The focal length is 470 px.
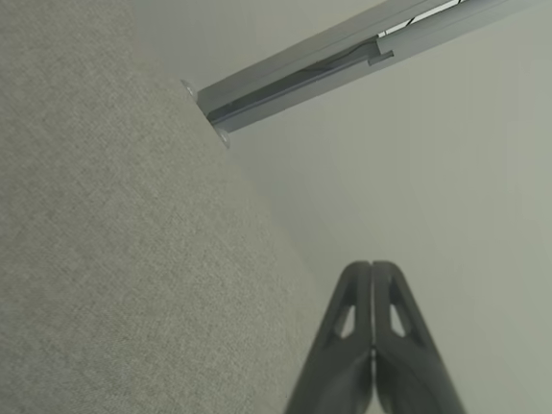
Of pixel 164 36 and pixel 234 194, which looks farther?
pixel 164 36

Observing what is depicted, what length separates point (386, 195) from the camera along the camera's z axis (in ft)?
2.385

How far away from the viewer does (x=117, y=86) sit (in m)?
0.296

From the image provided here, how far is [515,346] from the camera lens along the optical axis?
33.14 inches

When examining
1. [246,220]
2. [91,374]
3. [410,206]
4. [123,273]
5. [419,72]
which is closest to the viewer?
[91,374]

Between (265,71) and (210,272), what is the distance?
1.390 ft

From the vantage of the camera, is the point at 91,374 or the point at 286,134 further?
the point at 286,134

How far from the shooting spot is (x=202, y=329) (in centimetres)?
26.5

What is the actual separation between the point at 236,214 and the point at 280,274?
0.067 m

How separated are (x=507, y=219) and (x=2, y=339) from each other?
70.6cm

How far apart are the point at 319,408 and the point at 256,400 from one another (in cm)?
23.3

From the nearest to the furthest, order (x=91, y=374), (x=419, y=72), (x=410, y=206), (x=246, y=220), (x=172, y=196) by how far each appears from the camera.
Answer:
(x=91, y=374), (x=172, y=196), (x=246, y=220), (x=419, y=72), (x=410, y=206)

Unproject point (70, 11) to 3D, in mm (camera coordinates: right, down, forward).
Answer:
(-108, -105, 286)

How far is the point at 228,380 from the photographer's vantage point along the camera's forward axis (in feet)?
0.878

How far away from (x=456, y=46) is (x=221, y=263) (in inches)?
18.31

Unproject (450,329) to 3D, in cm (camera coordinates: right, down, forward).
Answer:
(33.1, 23.6, 84.5)

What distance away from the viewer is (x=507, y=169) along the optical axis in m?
0.666

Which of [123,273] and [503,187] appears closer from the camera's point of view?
[123,273]

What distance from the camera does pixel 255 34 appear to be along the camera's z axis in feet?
2.068

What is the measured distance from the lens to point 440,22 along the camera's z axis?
0.586m

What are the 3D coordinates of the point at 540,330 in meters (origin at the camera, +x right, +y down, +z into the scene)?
(0.505, 0.238, 0.810)

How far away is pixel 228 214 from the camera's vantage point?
353 millimetres

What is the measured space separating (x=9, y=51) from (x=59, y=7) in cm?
6.0
